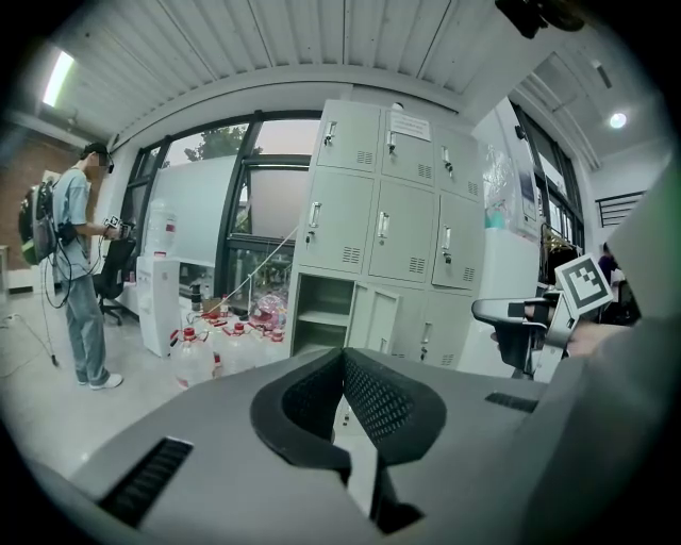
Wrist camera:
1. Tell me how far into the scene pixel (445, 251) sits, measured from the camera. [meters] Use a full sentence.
Seen from the camera, pixel (445, 251) lies at a depth of 0.677 meters.
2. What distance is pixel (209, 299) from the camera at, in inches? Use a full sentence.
Seen from the camera, pixel (209, 299) lies at a depth of 48.1 inches.
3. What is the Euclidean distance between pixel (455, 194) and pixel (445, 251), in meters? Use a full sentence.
Pixel (445, 251) lies at a distance from pixel (455, 194) of about 0.317 meters.
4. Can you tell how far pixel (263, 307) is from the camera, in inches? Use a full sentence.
Pixel (263, 307) is at a depth of 47.7 inches.
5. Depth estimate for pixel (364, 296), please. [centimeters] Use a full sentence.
The estimated depth of pixel (364, 296) from the camera is 63.1 centimeters.
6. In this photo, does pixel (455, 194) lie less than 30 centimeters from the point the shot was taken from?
No.
